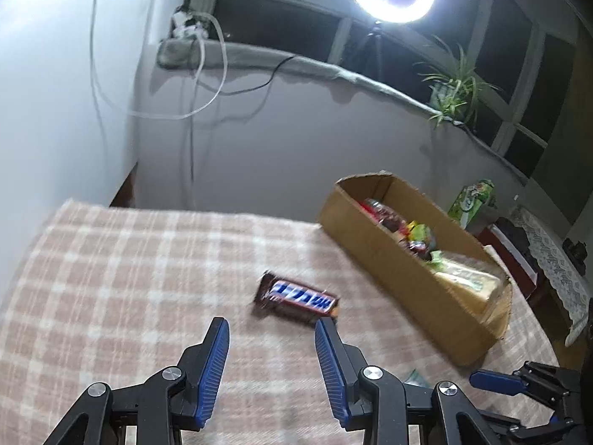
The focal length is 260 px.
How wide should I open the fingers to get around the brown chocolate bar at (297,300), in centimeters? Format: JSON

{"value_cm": 3.0}

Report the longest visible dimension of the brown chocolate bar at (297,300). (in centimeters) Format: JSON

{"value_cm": 7.0}

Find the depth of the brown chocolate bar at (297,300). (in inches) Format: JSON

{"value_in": 8.2}

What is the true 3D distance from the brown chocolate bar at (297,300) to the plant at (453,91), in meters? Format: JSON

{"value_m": 0.752}

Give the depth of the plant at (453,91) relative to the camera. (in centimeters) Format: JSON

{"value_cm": 48.1}

